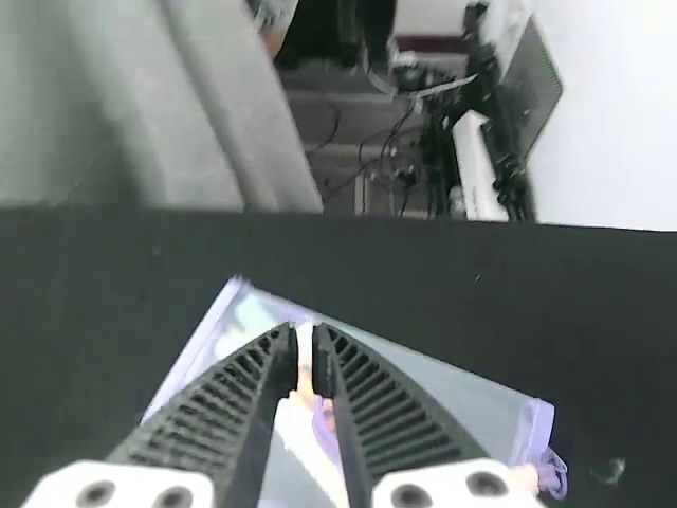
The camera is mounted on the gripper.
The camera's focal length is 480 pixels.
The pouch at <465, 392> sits 11.5 inches from the camera.
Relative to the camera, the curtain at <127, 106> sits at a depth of 18.1 inches.
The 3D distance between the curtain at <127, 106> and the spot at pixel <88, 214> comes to 5.7 inches.
